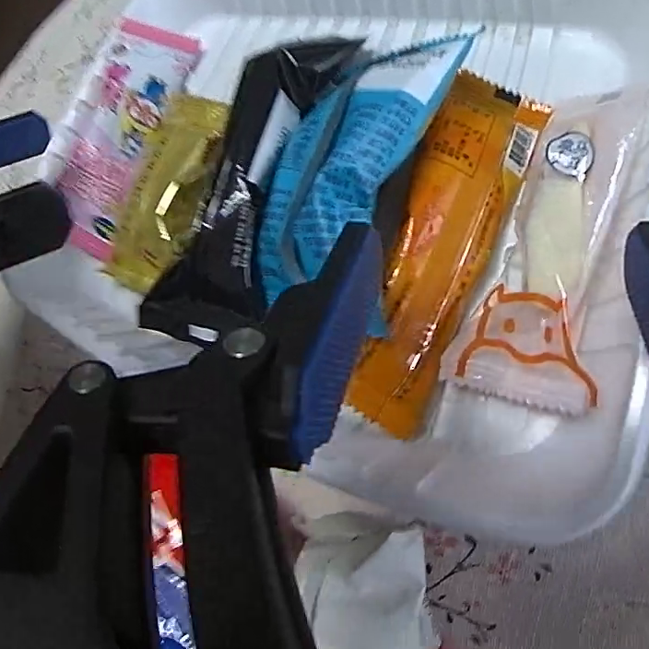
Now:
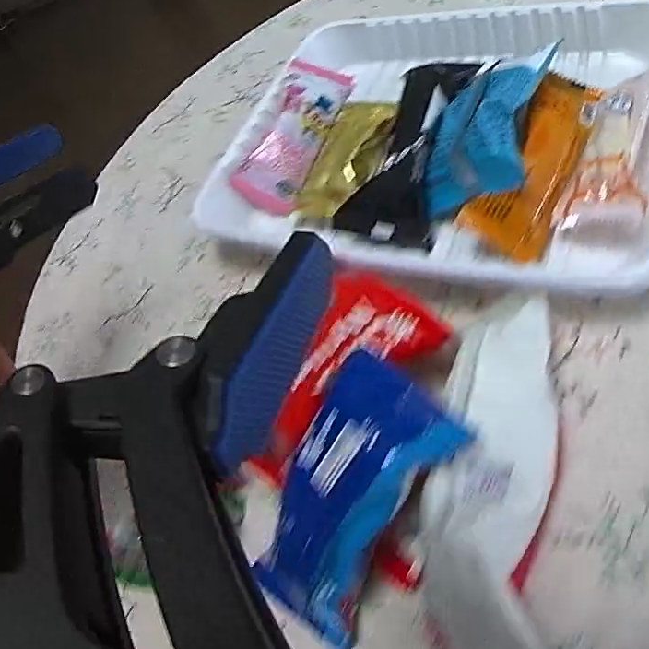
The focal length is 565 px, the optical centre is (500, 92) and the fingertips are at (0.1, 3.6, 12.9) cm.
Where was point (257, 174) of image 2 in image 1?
[72, 200]
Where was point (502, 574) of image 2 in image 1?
out of view
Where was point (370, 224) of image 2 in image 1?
[182, 325]
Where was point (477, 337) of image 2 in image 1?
[315, 575]
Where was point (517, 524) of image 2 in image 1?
out of view
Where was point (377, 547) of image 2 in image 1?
out of view
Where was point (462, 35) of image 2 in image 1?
out of view
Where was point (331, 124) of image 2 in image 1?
[160, 126]
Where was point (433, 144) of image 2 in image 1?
[266, 202]
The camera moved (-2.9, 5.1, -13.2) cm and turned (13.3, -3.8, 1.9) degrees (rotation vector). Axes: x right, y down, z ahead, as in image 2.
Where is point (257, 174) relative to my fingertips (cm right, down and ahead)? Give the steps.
Same point in image 1: (72, 200)
Lens distortion: too large to triangulate
Depth by eye: about 32.9 cm
Right of the camera: about -15.2 cm
Down from the camera: about 5.2 cm
Offset = (right, down, depth) - fingertips = (-15.2, 5.2, 32.9) - (0.1, 3.6, 12.9) = (-15.3, 1.6, 20.0) cm
Would closing now pinch that exact spot? no
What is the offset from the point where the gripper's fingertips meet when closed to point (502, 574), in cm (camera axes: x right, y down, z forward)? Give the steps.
Same point in image 1: out of view, so can't triangulate
Depth by eye: about 13.5 cm
Right of the camera: about 0.1 cm
Down from the camera: about 15.8 cm
Offset = (right, down, depth) - fingertips = (0.1, 15.8, 13.5) - (0.1, 3.6, 12.9) = (0.0, 12.2, 0.6) cm
Would closing now pinch that exact spot? no
